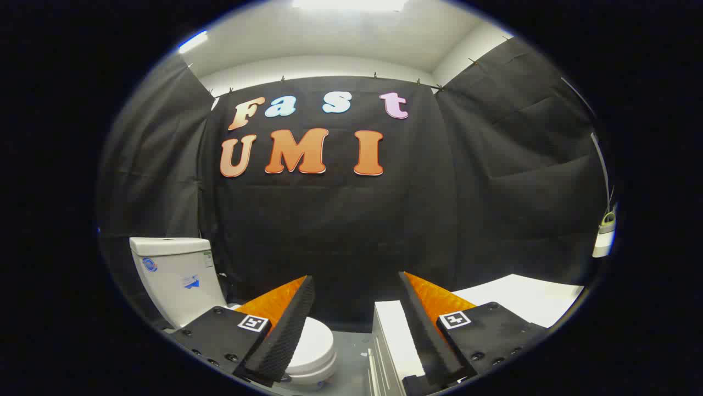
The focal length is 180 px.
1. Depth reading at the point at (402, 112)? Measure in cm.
109.3
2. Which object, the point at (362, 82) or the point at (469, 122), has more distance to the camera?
point at (362, 82)
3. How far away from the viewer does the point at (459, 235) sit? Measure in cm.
100.1
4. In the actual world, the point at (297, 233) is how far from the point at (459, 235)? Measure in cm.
105.7
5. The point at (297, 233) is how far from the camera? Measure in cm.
106.3
